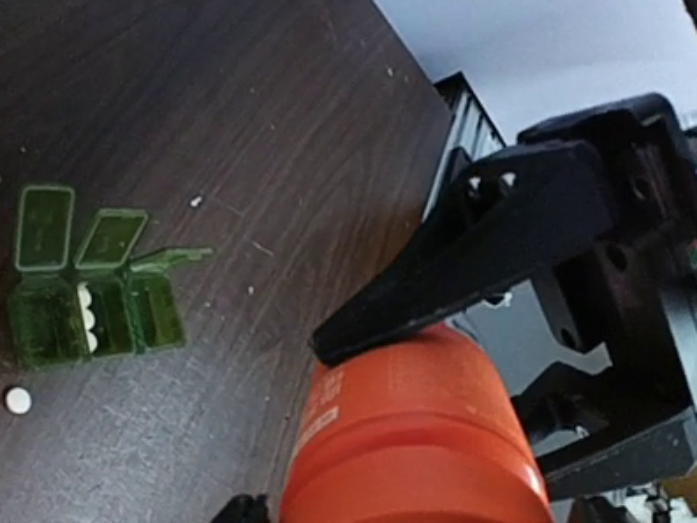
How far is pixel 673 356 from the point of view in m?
0.14

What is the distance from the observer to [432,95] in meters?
0.64

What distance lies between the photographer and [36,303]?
0.24 metres

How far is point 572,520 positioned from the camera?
87 mm

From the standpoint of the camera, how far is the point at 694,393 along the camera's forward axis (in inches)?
5.35

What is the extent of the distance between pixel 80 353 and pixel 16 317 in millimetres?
33

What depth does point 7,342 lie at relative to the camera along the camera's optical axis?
0.799ft

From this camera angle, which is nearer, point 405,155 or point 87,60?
point 87,60

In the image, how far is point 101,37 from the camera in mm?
322

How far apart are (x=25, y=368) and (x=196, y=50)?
24.4 cm

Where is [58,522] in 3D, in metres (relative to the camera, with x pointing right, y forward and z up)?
(-0.135, 0.235, -0.120)

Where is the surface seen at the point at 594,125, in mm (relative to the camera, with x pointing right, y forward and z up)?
(63, 141, 35)

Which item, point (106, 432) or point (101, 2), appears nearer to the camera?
point (106, 432)

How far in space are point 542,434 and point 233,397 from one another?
0.20m

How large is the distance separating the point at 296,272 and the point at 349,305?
0.26m

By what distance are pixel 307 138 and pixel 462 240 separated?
33.7cm

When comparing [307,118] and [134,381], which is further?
[307,118]

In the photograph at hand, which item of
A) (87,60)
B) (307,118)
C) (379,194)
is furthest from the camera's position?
(379,194)

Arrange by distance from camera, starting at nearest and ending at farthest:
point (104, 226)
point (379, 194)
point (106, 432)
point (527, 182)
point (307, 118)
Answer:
point (527, 182)
point (104, 226)
point (106, 432)
point (307, 118)
point (379, 194)

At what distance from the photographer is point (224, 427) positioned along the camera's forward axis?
0.33 metres

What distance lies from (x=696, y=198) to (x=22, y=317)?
25.6cm

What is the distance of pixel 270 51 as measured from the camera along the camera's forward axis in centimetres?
44.4

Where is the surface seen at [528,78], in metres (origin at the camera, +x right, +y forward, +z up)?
(0.212, 0.656, 0.217)
